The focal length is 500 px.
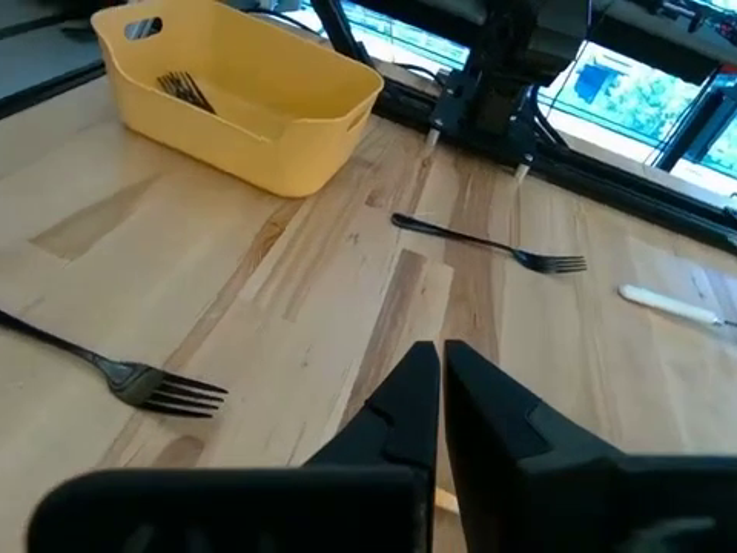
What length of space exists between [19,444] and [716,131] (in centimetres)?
361.8

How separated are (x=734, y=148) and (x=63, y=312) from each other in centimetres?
365.8

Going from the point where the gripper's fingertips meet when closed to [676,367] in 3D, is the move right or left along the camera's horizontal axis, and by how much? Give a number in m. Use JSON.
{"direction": "right", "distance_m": 0.228}

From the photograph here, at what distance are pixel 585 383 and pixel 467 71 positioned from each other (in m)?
0.408

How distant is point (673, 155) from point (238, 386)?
8.991ft

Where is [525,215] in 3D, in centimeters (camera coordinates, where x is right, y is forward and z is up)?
(15.9, 49.6, 6.1)

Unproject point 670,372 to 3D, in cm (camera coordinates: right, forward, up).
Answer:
(23.5, 37.4, -7.5)

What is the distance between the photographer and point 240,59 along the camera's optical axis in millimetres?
468

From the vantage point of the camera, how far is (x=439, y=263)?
1.311 ft

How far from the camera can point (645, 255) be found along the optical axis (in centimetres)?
50.1

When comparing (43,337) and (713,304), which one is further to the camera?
(713,304)

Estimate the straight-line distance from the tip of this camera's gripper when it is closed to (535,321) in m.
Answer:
0.292

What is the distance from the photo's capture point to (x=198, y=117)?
1.195 feet

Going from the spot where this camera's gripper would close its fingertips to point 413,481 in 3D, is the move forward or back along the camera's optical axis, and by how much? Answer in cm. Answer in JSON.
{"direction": "back", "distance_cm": 7.4}

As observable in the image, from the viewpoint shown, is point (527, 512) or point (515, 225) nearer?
point (527, 512)

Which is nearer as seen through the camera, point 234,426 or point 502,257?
point 234,426

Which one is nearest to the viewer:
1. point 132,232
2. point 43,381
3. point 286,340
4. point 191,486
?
point 191,486

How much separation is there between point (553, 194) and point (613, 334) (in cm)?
21.0

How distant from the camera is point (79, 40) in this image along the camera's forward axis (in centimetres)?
231.9

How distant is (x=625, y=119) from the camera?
9.691ft

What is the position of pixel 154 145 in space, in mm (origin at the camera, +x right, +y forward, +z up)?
(-174, 413, 107)

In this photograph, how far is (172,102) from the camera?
1.188ft

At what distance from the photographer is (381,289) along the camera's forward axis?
35.8 cm

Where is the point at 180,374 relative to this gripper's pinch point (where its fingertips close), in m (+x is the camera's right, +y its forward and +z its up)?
(-0.115, 0.160, -0.033)

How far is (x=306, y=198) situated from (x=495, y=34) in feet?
0.861

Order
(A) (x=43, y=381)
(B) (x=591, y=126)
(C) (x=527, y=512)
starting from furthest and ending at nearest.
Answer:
(B) (x=591, y=126) → (A) (x=43, y=381) → (C) (x=527, y=512)

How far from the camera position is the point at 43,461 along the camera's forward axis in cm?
22.1
